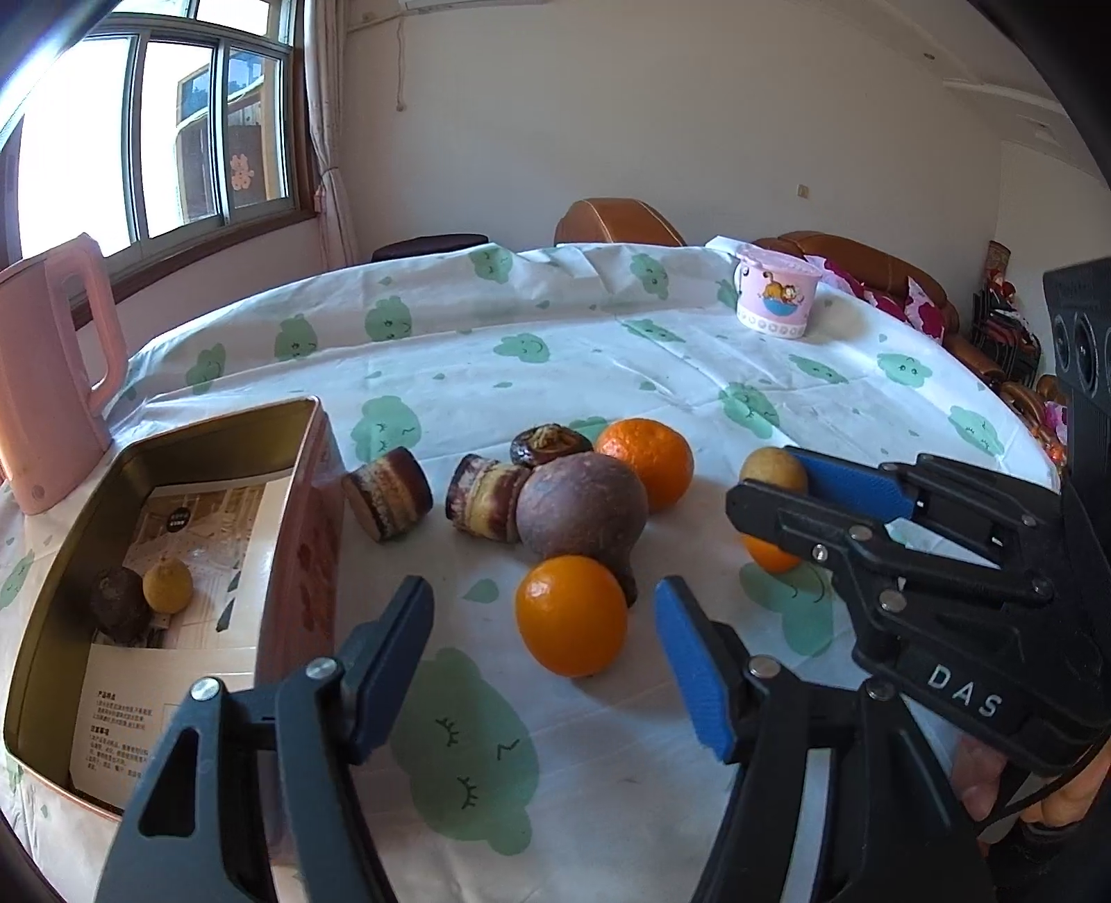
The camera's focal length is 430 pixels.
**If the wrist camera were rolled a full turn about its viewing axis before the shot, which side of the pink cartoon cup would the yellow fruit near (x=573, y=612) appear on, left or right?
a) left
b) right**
a

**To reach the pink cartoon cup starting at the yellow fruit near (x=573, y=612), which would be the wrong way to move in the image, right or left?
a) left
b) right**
a

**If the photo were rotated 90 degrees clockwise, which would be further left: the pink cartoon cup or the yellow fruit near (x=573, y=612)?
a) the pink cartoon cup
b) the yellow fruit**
b

